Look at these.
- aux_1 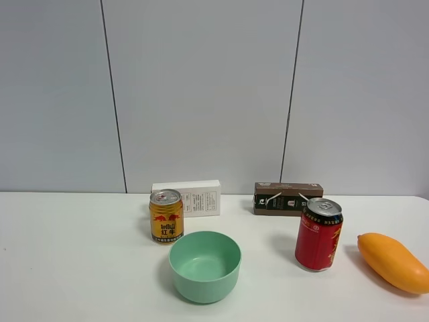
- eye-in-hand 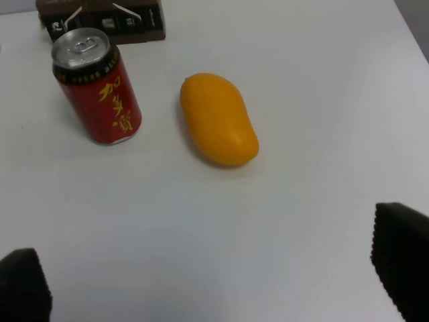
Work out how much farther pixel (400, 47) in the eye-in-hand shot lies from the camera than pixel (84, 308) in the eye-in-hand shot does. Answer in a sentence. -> Pixel (400, 47) in the eye-in-hand shot sits 198 millimetres further back.
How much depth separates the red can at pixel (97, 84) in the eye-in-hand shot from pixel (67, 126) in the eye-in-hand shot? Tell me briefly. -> by 89 millimetres
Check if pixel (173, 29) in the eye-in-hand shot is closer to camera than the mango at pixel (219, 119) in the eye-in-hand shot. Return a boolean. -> false
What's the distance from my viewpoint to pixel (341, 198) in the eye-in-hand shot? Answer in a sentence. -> It's about 396 millimetres away.
